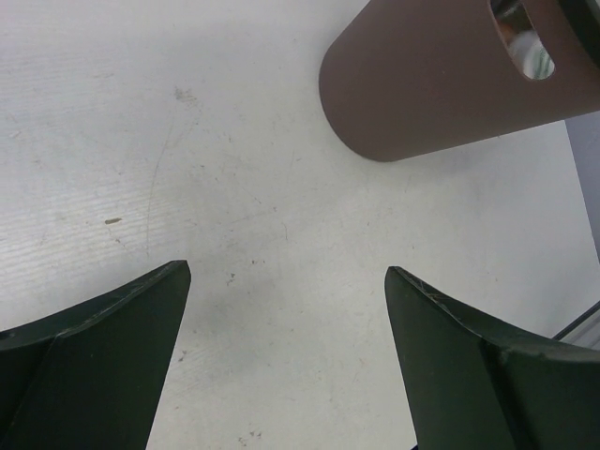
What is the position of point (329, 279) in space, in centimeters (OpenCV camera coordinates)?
(3.3, 5.4, 39.2)

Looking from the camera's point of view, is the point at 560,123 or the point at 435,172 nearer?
the point at 435,172

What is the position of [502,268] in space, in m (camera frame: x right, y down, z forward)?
(0.292, 0.056, 0.521)

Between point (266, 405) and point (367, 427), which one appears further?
point (367, 427)

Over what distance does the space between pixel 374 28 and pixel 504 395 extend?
0.309 m

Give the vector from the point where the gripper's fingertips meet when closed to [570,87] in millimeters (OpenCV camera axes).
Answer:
(167, -101, 67)

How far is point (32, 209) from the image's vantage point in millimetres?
279

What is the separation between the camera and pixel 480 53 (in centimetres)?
23.2

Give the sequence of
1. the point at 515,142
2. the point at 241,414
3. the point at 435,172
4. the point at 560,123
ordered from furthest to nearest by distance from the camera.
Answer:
the point at 560,123, the point at 515,142, the point at 435,172, the point at 241,414

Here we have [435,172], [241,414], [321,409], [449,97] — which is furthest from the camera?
[435,172]

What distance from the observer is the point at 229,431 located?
33.5 cm

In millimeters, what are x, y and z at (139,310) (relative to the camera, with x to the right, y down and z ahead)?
(-45, 23, 105)

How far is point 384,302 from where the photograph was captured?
0.423 m

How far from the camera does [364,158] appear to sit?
423 mm

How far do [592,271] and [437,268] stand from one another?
0.372 m

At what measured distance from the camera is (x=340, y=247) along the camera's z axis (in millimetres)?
402

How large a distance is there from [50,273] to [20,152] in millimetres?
95

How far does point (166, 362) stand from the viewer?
5.05 inches

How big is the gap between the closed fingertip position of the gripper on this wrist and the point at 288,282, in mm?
225

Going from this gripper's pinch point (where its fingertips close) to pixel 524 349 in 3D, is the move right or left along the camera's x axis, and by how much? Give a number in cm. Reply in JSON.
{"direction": "right", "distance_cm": 4.7}

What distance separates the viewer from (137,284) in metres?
0.115

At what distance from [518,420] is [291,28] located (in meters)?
0.414

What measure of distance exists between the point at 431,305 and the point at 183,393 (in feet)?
0.938

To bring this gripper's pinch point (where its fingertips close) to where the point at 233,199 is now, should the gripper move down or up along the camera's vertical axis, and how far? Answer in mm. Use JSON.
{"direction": "up", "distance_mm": 46}

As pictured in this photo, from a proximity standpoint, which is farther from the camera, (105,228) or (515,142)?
(515,142)

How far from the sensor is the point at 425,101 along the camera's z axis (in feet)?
0.948

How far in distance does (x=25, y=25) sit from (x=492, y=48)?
0.341 metres
